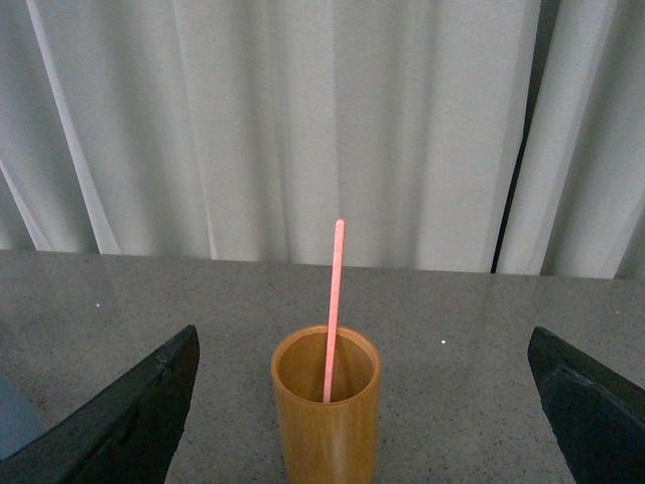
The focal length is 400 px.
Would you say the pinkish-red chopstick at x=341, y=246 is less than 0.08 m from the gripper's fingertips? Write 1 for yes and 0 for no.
0
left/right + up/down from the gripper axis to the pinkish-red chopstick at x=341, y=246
0.005 m right, 0.082 m down
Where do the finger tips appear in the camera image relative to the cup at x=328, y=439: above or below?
above
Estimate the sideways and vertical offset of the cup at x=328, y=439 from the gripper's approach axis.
0.005 m left, 0.182 m down
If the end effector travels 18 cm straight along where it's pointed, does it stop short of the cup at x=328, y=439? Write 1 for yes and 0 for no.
0
